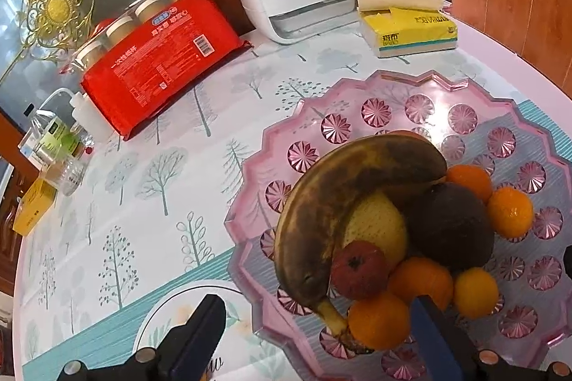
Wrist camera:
What is the larger object in real life, the dark avocado or the small red fruit at <359, 271>?
A. the small red fruit
B. the dark avocado
Answer: B.
Relative to the brown-spotted banana at <379, 162>, where is the yellow tissue box at <395, 30> along the camera's left/right, up/down and forward/back axes?
A. left: 8 cm, down: 24 cm, forward: 16 cm
B. left: 8 cm, up: 24 cm, forward: 16 cm
C. right: 8 cm, up: 24 cm, forward: 16 cm
D. right: 8 cm, down: 24 cm, forward: 16 cm
Answer: C.
vertically in the picture, does the brown-spotted banana go down or up to reach the dark avocado?
A. down
B. up
Answer: A.
With the wrist camera held in place, toward which side should the dark avocado be moved to centre it horizontally in the image?
A. left
B. right
Answer: A.
To place the small red fruit at <359, 271> at the dark avocado, which direction across the image would it travel, left or right?
A. right
B. left
Answer: A.
can you tell me if the small red fruit at <359, 271> is down or up from the yellow tissue box at <395, 30> in the picture?
A. down
B. up
Answer: A.
With the small red fruit at <359, 271> as the destination, does the yellow tissue box at <395, 30> travel closer to the camera or farther from the camera?
A. farther
B. closer
Answer: B.
Does sliding the dark avocado across to the yellow tissue box at <395, 30> bring it closer to the camera or take it farther from the camera?
A. closer
B. farther
Answer: B.
